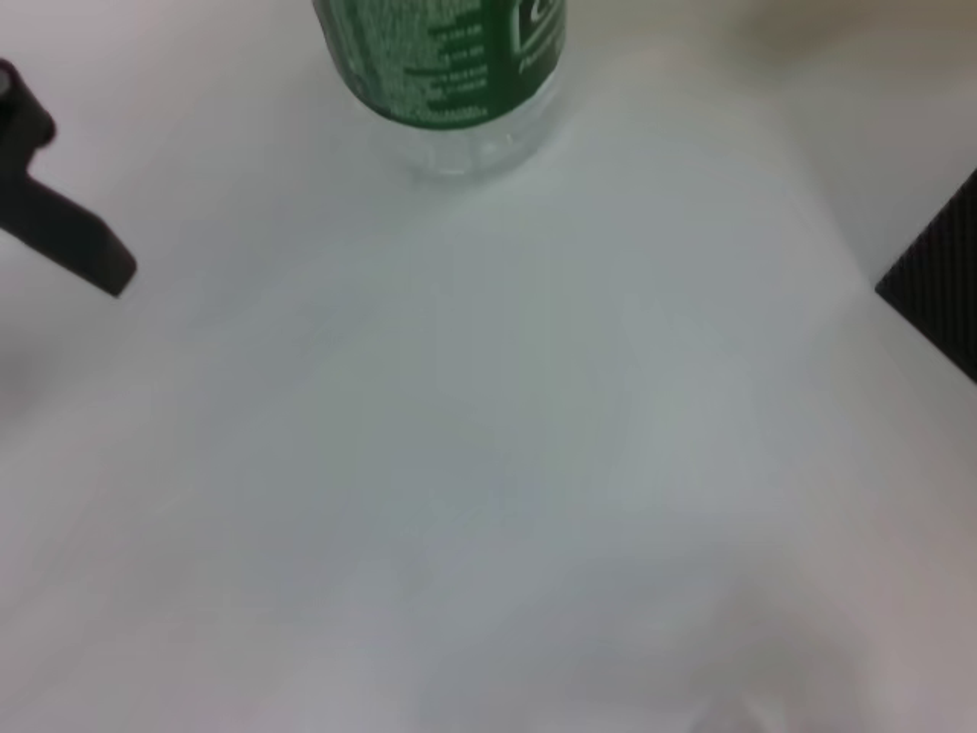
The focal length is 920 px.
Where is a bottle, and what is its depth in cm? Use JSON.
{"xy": [455, 75], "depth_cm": 20.4}
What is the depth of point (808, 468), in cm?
22.5
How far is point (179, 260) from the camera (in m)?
0.252
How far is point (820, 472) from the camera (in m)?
0.224
